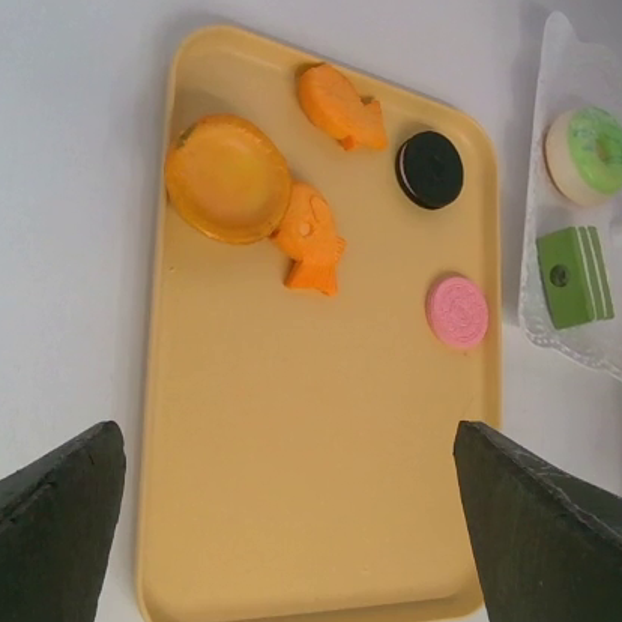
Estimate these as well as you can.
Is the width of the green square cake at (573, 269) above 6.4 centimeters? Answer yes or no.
No.
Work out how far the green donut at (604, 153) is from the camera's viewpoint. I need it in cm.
45.4 centimeters.
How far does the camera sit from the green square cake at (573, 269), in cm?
42.7 centimeters.
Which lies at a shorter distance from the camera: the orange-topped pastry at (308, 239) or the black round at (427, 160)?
The orange-topped pastry.
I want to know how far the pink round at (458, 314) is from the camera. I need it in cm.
39.7 centimeters.
